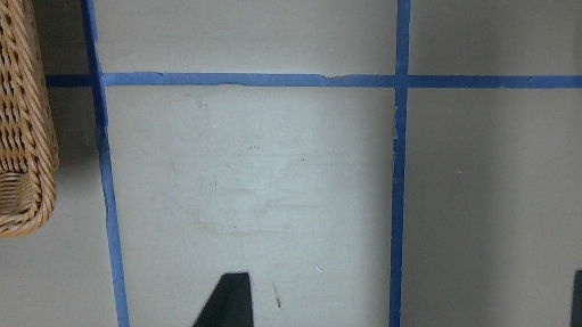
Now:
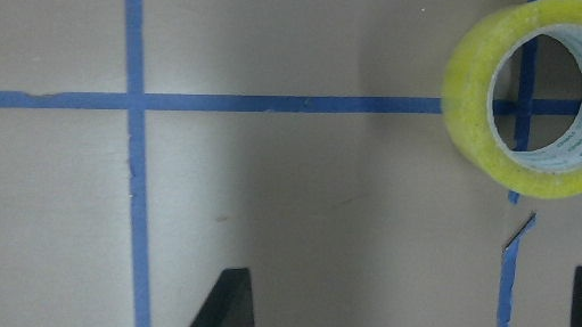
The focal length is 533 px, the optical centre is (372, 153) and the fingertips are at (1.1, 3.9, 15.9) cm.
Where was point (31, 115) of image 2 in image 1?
[325, 91]
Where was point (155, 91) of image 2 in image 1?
[416, 73]
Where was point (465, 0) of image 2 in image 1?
out of view
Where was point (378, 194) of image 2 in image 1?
[581, 152]
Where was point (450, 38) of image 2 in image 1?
out of view
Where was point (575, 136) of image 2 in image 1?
out of view
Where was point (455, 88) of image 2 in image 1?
out of view
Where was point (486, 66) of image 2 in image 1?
out of view
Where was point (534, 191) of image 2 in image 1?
out of view
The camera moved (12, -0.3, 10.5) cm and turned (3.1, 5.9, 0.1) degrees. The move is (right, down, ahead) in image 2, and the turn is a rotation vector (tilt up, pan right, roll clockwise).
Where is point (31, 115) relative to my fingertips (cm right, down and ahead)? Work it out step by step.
In image 1: (325, 91)
Lens distortion: small
Without the rotation = (325, 91) rotated by (-3.1, -5.9, -0.1) degrees = (269, 120)
Parallax in x = 269 - 31 = 238 px
Pixels from centre = 269 - 372 = -103 px
Depth = (focal length · move right - pixels from centre · move ahead) / parallax = (533 · 12 - (-103) · 10.5) / 238 = (6396 - (-1081.5)) / 238 = 7477.5 / 238 = 31.4 cm
Right of the camera = (x - centre x) · depth / focal length = (31 - 372) · 31.4 / 533 = -20.1 cm
Down from the camera = (y - centre y) · depth / focal length = (115 - 153) · 31.4 / 533 = -2.2 cm
Offset = (right, down, depth) - fingertips = (-20.1, -2.2, 31.4) - (1.1, 3.9, 15.9) = (-21.2, -6.1, 15.5) cm
If I closed now, would that point be between the fingertips? no
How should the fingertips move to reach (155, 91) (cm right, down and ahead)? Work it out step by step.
In image 1: (416, 73)
Lens distortion: small
Without the rotation = (416, 73) rotated by (-3.1, -5.9, -0.1) degrees = (361, 102)
Parallax in x = 361 - 155 = 206 px
Pixels from centre = 361 - 372 = -11 px
Depth = (focal length · move right - pixels from centre · move ahead) / parallax = (533 · 12 - (-11) · 10.5) / 206 = (6396 - (-115.5)) / 206 = 6511.5 / 206 = 31.6 cm
Right of the camera = (x - centre x) · depth / focal length = (155 - 372) · 31.6 / 533 = -12.9 cm
Down from the camera = (y - centre y) · depth / focal length = (91 - 153) · 31.6 / 533 = -3.7 cm
Offset = (right, down, depth) - fingertips = (-12.9, -3.7, 31.6) - (1.1, 3.9, 15.9) = (-14.0, -7.6, 15.7) cm
If I closed now, would that point be between the fingertips? no
